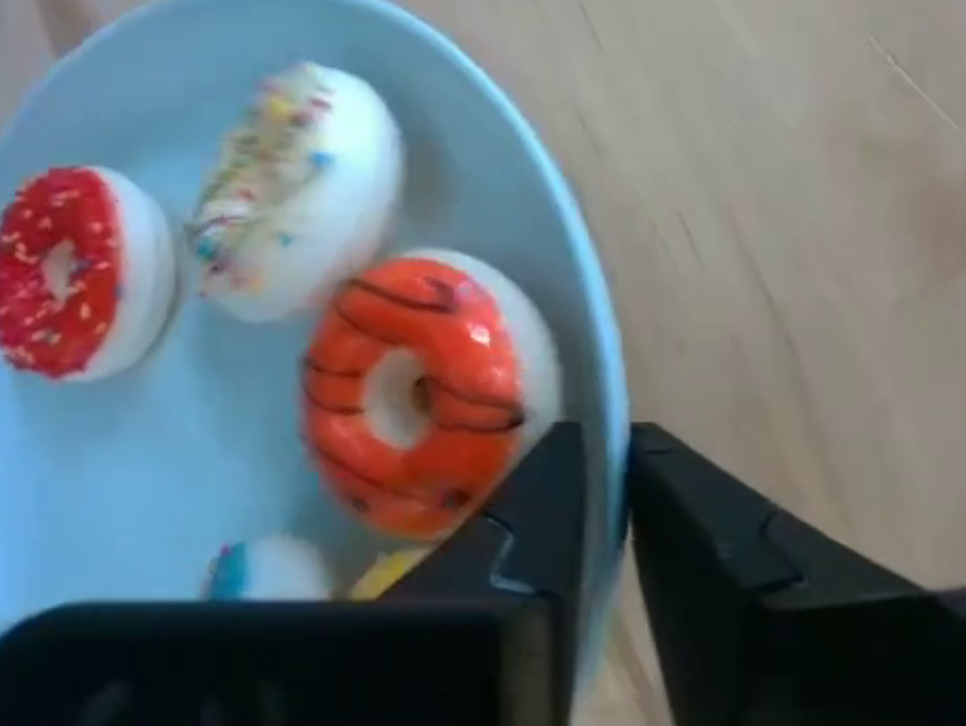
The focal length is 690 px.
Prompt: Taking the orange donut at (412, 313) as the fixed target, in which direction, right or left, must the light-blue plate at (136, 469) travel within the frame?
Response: right

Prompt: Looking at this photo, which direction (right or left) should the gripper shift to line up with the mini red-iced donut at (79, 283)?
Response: left

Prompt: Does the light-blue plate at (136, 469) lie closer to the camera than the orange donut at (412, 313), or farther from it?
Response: farther

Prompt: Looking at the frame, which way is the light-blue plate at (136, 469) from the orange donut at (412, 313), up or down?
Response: down

